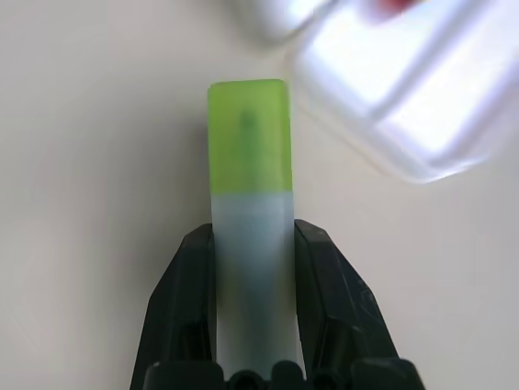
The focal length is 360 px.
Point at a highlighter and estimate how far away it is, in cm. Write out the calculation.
Position in the image: (250, 138)
Edge pixels: (213, 231), (293, 228)
Apparent size = sqrt((293 - 213)**2 + (231 - 228)**2) = 80 px
Real size ~ 2.4 cm
Distance = focal length * real size / apparent size = 360 * 2.4 / 80 = 10.8 cm
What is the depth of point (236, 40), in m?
0.163
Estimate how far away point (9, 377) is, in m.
0.155
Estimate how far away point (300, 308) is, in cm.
10.5
